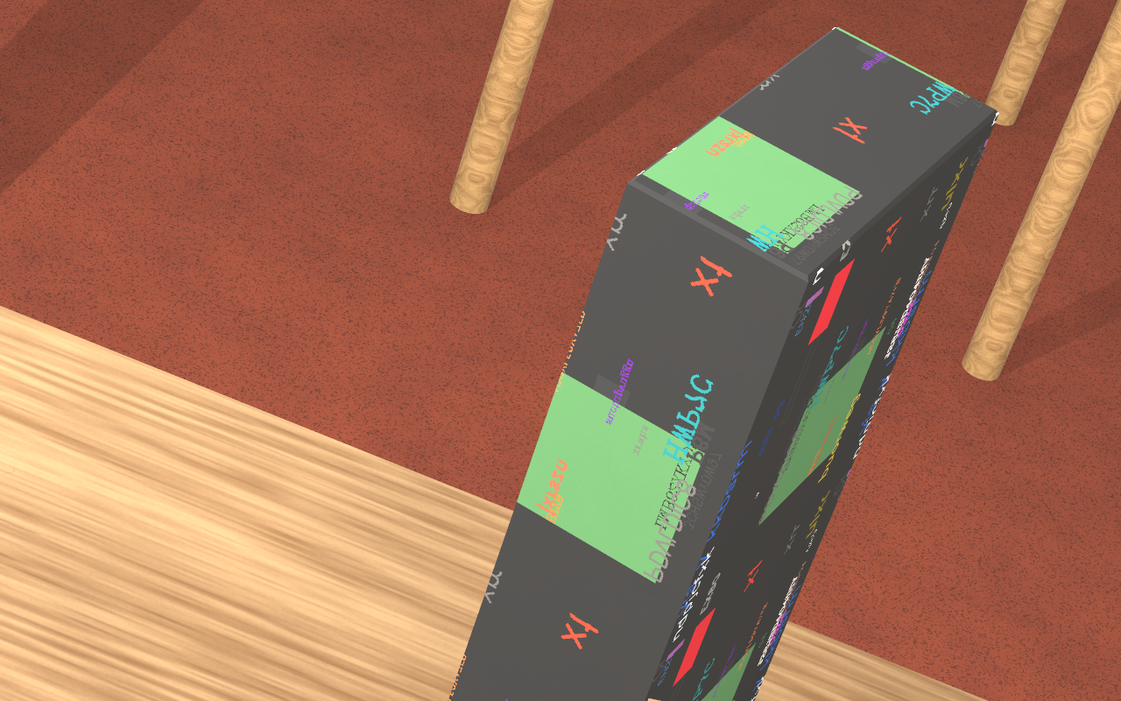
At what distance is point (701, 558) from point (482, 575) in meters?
0.160

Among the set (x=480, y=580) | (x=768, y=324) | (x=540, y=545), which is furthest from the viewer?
(x=480, y=580)

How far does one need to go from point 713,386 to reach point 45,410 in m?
0.232

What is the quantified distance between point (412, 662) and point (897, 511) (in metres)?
1.410

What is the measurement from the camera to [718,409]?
0.603m

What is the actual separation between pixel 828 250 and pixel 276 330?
1521 mm

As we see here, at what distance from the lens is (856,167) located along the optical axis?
0.620 metres

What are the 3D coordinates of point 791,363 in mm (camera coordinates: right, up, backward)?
(43, -2, -603)

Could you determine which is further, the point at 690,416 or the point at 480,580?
the point at 480,580

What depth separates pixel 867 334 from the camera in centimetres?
65.0

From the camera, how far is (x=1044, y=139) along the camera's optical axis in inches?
102.49

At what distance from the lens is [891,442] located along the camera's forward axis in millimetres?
2189

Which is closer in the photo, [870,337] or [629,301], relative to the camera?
[629,301]

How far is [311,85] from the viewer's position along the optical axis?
2355 millimetres

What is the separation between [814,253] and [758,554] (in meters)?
0.096

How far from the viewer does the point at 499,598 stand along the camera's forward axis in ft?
2.120

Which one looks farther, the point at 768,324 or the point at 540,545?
the point at 540,545

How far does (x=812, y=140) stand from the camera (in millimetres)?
623

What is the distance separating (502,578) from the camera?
644mm

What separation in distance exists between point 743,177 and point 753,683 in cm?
16.7

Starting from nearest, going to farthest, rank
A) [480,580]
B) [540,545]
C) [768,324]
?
[768,324], [540,545], [480,580]

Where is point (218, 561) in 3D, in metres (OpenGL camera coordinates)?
(-0.079, -0.049, -0.749)

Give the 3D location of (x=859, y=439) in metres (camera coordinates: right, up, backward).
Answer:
(0.064, -0.019, -0.698)
